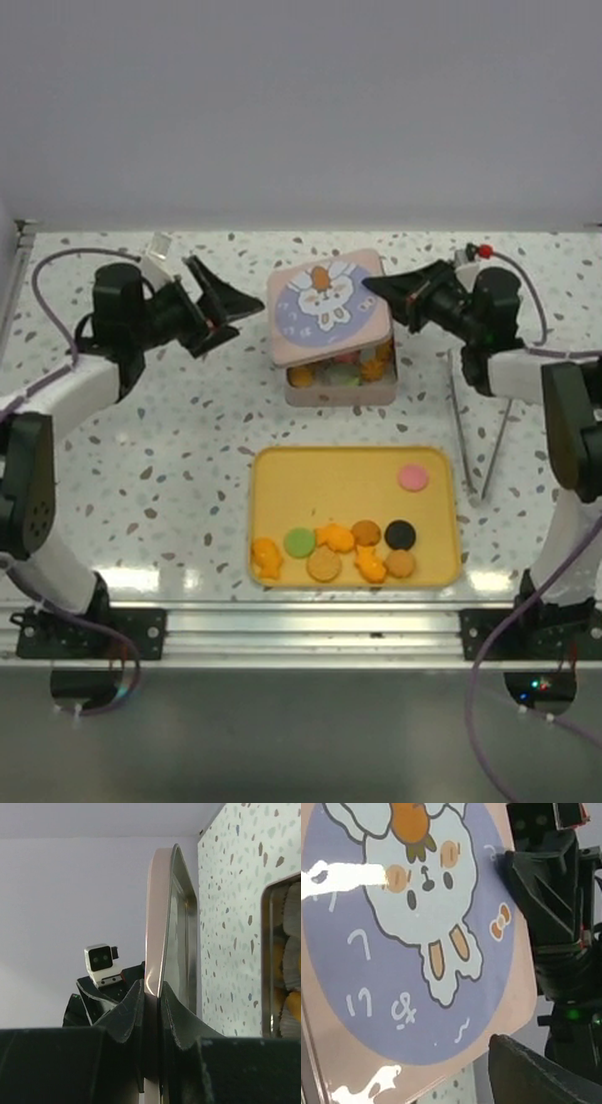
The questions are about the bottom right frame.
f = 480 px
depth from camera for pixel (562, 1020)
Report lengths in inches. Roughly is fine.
17 inches
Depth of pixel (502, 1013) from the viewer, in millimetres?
289 millimetres
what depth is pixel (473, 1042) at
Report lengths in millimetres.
264 millimetres
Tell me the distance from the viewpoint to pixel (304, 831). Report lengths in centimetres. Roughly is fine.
18 centimetres
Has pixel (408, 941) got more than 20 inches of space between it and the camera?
No
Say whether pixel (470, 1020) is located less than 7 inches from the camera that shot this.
No
